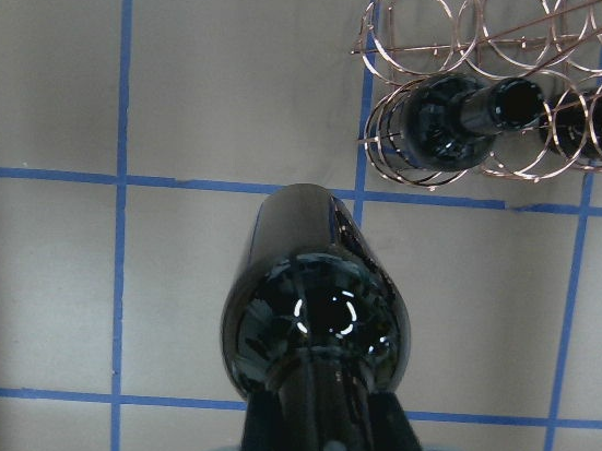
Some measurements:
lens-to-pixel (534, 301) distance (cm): 55
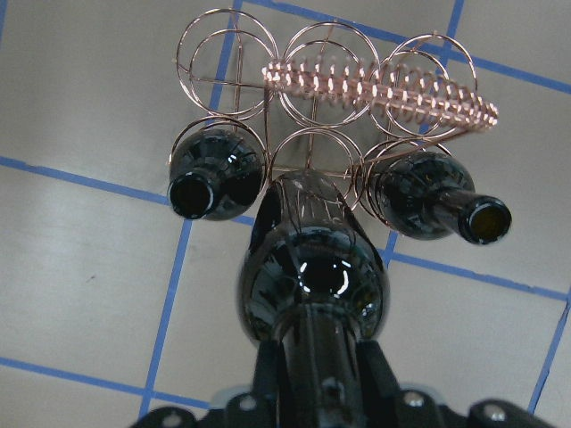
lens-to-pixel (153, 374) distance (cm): 50
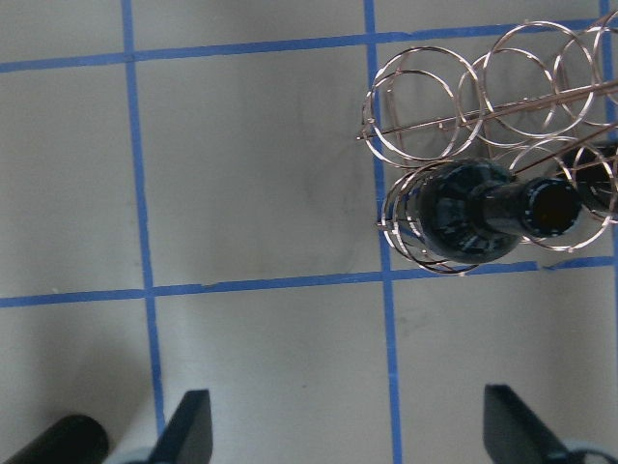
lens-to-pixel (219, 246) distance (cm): 46
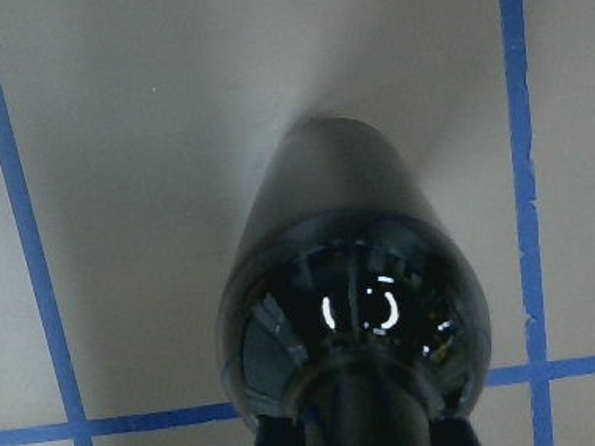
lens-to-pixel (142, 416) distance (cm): 39
